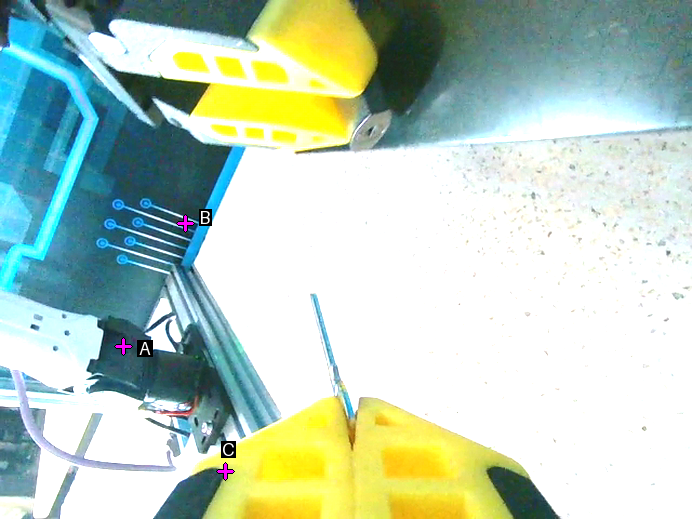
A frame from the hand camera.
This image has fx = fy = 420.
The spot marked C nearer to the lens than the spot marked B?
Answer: Yes
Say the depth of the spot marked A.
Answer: ~46.6 cm
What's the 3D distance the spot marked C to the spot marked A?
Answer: ~46.7 cm
